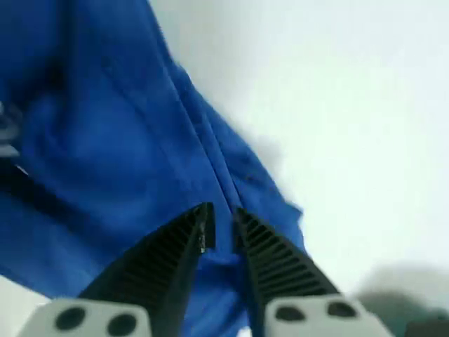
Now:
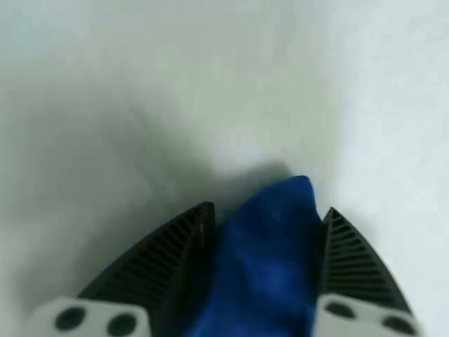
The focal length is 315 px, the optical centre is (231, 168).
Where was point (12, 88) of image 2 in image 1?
out of view
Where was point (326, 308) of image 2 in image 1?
on the gripper
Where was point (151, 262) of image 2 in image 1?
on the gripper
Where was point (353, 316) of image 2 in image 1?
on the gripper
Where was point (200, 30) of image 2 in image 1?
out of view
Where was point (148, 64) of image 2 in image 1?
out of view
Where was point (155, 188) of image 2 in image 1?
out of view
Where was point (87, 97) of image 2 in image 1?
out of view
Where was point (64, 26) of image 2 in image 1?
out of view
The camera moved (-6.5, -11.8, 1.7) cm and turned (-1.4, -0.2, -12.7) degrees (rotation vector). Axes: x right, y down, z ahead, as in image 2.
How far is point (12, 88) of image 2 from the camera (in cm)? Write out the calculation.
Same point in image 1: out of view, so can't triangulate
Depth by eye ≈ 10.6 cm
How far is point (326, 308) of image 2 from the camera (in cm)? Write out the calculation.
Same point in image 1: it moves with the camera, so can't triangulate
Depth by eye ≈ 7.5 cm
